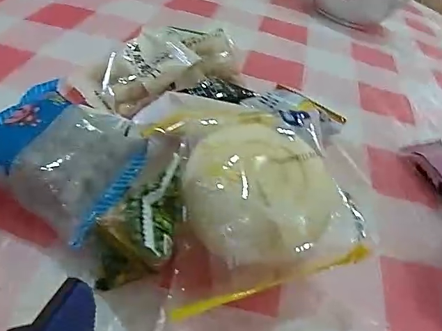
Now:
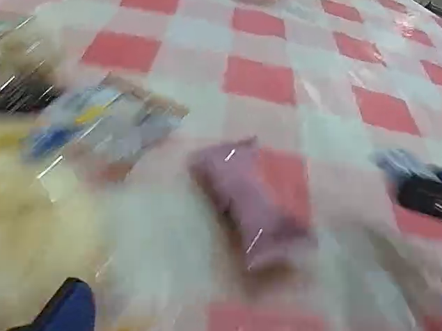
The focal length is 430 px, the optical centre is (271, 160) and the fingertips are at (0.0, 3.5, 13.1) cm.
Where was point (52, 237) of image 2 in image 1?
[310, 180]
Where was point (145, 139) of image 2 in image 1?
[324, 135]
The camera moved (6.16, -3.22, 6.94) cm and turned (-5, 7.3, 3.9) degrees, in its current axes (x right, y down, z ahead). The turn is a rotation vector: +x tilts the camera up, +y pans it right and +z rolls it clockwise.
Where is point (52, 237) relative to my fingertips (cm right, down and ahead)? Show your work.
Same point in image 1: (310, 180)
Lens distortion: too large to triangulate
Depth by eye ≈ 12.1 cm
Right of the camera ≈ -6.9 cm
Down from the camera ≈ 2.4 cm
Offset = (right, down, depth) − fingertips = (-6.9, 2.4, 12.1) − (0.0, 3.5, 13.1) = (-6.9, -1.1, -1.0) cm
Would the fingertips close on that exact spot? no
